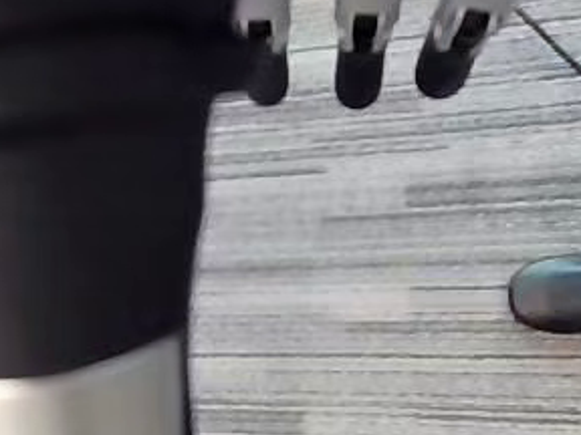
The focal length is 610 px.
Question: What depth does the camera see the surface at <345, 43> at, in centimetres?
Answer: 18.0 centimetres

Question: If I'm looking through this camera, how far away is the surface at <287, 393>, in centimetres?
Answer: 56.1 centimetres

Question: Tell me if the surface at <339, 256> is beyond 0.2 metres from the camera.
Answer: yes

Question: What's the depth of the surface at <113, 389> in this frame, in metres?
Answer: 0.053 metres

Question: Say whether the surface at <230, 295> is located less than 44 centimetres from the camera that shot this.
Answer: no

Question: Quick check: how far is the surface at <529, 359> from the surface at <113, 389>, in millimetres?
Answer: 536 millimetres

